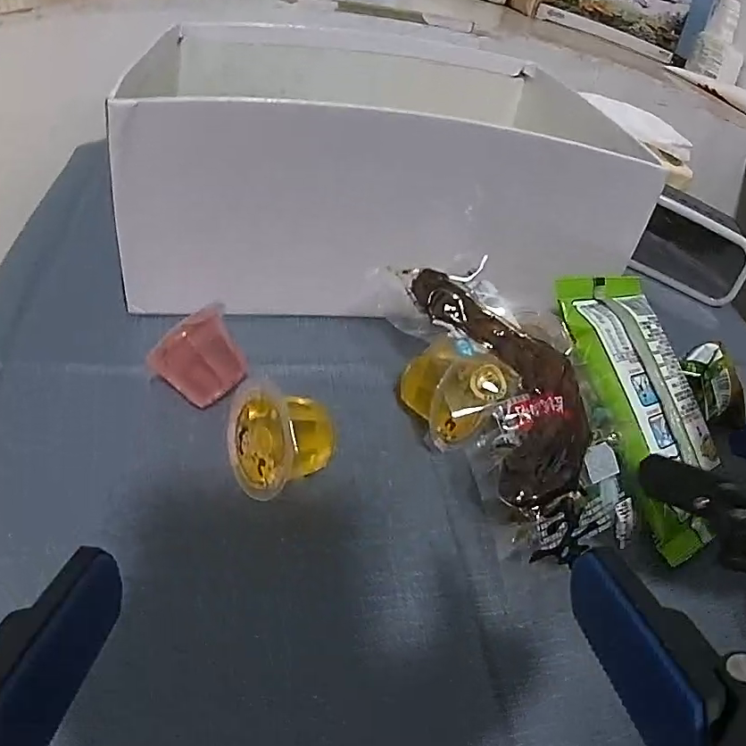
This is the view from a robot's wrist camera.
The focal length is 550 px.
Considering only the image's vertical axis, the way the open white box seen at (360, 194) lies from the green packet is up.
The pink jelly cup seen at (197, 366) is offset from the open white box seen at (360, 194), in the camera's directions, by 2.8 in to the left, 3.1 in down and 0.5 in back.
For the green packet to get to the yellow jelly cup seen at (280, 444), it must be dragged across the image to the left.
